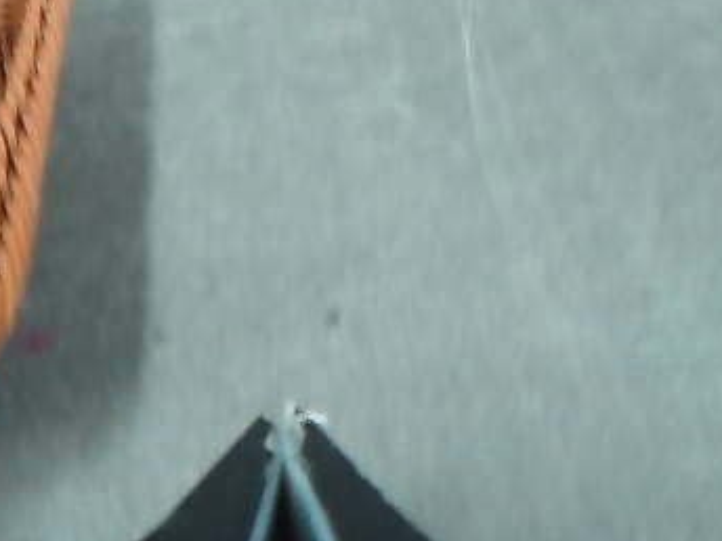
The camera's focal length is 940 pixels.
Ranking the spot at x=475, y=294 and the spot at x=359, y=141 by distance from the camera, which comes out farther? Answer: the spot at x=359, y=141
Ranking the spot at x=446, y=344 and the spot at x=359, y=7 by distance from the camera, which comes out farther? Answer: the spot at x=359, y=7
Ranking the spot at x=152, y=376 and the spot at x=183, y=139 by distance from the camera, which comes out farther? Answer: the spot at x=183, y=139
